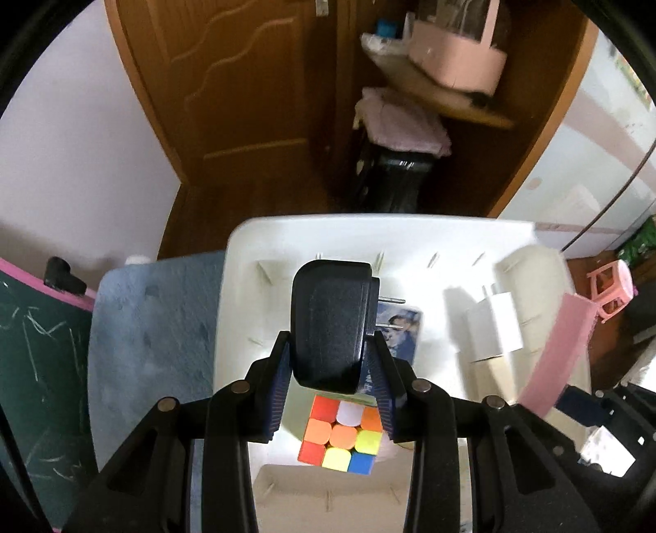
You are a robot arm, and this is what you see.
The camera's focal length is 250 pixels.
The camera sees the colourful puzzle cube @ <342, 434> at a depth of 14.5 centimetres.
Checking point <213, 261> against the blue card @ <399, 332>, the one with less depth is the blue card @ <399, 332>.
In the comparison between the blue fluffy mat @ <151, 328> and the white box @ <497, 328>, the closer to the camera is the white box.
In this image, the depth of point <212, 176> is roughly 112.7 centimetres.
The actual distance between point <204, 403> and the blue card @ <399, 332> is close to 16.0 centimetres.
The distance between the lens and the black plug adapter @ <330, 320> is 9.1 centimetres.
